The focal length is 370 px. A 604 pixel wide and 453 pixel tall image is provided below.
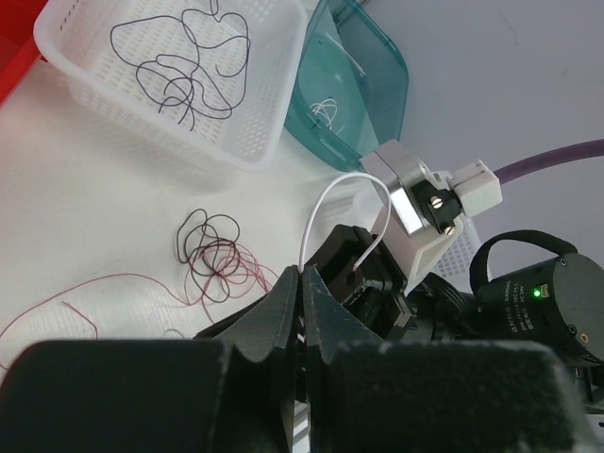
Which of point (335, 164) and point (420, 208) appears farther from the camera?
point (335, 164)

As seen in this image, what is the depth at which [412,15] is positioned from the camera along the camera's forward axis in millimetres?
771

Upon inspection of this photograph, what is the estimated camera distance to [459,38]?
0.72m

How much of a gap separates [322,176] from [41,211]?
1.384 feet

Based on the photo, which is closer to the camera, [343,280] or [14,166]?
[343,280]

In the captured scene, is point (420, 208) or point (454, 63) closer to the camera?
point (420, 208)

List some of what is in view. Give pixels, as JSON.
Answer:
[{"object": "thin whitish cable", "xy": [331, 185]}]

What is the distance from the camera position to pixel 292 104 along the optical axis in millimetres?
570

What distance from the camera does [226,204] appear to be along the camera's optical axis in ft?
1.72

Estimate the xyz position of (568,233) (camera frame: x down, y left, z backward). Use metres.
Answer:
(0.002, -0.467, -0.649)

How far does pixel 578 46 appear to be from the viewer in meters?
0.59

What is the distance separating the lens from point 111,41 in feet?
1.53

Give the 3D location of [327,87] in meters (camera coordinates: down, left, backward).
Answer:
(-0.294, -0.047, -0.748)

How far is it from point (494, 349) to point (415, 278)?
0.595ft

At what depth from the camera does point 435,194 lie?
0.18 m

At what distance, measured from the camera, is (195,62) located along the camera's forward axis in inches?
21.50

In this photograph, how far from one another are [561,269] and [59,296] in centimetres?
42.5

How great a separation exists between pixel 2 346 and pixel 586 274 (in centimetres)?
45.6
